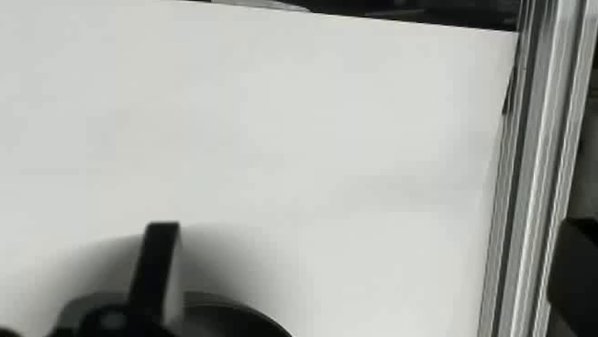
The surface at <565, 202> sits forty-seven centimetres from the camera.
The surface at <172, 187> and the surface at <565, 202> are twenty-seven centimetres apart.
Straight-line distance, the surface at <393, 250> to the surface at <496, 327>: ten centimetres.
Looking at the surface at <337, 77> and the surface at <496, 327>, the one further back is the surface at <496, 327>.
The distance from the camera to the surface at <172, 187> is forty-one centimetres.
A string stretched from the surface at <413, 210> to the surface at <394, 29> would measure twelve centimetres.
